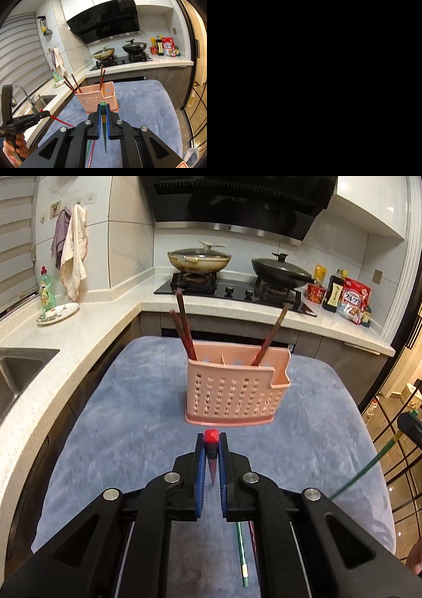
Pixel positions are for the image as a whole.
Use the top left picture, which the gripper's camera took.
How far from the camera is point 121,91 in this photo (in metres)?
0.531

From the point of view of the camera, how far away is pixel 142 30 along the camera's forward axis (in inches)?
35.37

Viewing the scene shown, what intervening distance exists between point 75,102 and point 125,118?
0.395 m

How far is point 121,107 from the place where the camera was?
407mm

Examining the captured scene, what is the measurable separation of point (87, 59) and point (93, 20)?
2.160 ft

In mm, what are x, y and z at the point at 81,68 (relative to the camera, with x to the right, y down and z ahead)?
(-320, -253, 1075)

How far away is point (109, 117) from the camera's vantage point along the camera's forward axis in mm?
83

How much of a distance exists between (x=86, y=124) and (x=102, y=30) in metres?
1.224

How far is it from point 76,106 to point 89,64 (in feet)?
2.991

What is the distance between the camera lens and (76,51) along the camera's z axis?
101.0cm

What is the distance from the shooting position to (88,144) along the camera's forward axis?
0.270 metres

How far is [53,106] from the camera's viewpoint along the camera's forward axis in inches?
19.73

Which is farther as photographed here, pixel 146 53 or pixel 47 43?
pixel 146 53

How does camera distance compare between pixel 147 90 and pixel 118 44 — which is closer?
pixel 147 90

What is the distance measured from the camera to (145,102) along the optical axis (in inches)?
14.87

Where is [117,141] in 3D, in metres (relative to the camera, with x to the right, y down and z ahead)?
(0.053, 0.211, 0.255)
